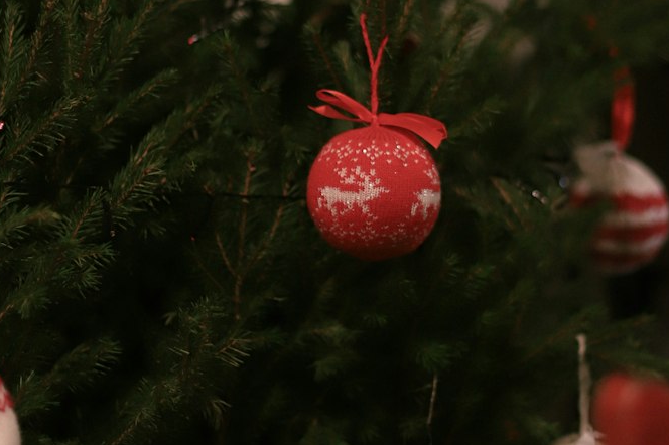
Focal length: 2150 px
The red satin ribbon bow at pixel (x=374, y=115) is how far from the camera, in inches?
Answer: 49.5 inches
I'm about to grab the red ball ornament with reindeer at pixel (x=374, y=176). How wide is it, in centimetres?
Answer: 7.4 centimetres
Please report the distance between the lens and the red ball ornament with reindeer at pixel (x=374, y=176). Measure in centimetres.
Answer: 121.2 centimetres
